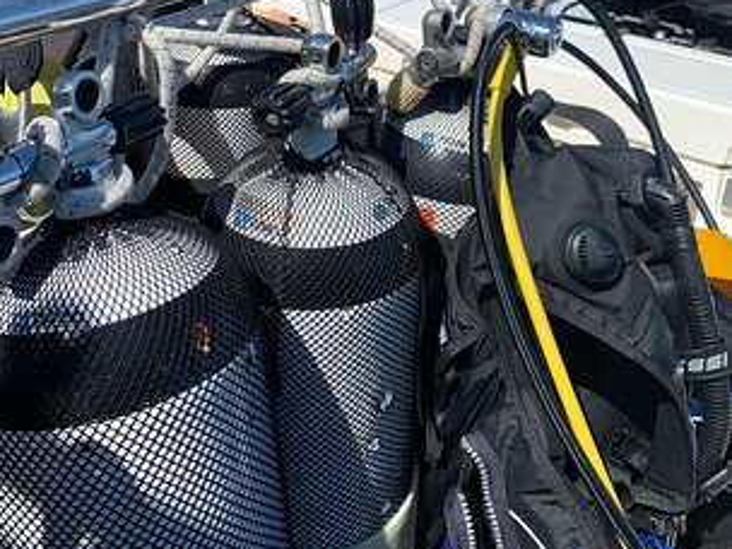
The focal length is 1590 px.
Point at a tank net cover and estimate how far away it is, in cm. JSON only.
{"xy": [333, 333], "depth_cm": 143.9}
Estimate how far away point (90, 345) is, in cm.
124.1
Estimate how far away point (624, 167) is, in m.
1.608
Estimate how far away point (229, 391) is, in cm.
128.8
